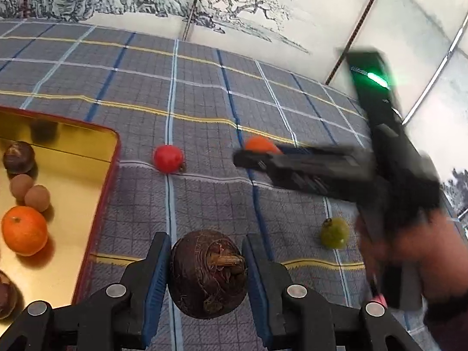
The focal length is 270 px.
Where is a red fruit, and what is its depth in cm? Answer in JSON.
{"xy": [169, 160], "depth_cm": 27.6}
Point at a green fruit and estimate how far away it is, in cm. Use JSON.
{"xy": [334, 232], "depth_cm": 27.1}
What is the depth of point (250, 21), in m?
0.671
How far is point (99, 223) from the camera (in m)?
0.184
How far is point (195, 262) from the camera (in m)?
0.104
